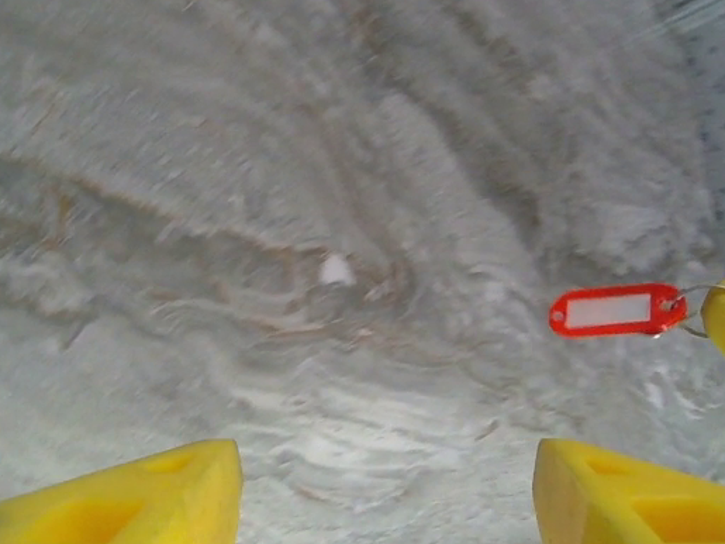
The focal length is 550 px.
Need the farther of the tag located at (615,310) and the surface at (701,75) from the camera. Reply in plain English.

the surface at (701,75)

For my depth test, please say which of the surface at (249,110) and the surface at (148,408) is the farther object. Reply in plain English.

Farther: the surface at (249,110)

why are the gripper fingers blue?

They're not blue, they're yellow.

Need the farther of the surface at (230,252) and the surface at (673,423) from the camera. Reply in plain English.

The surface at (673,423) is deeper.

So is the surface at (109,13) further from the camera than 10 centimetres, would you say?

Yes.

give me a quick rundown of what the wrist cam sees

Two yellow gripper fingers poke in at the bottom corners over a grey, marble-looking surface with swirls and brownish veins. A red key tag with a blank white label is on the right, with a metal ring on it. Part of another yellow object is cut off at the right edge.

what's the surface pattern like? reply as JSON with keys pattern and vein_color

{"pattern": "marble-like swirls and veins", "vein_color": "brownish"}

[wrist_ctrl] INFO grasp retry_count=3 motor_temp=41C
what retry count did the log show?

3

